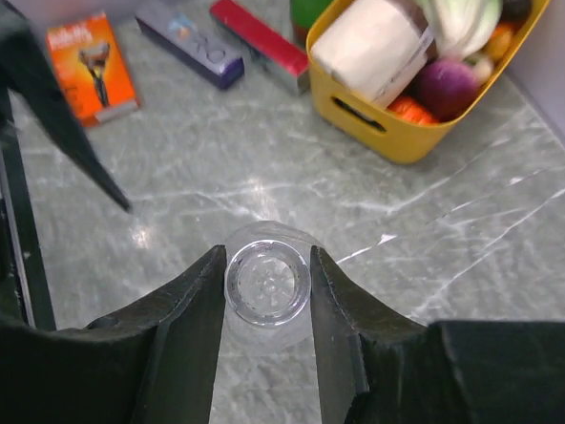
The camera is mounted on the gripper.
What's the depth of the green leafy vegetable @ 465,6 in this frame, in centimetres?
Approximately 41.2 centimetres.
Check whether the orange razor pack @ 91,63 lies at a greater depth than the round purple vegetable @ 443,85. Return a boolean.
True
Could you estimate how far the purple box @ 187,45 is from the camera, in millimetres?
Close to 546 millimetres.
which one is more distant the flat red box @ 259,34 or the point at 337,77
The flat red box @ 259,34.
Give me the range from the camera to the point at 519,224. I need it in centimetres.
Depth: 47.7 centimetres.
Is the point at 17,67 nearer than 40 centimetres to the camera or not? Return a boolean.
True
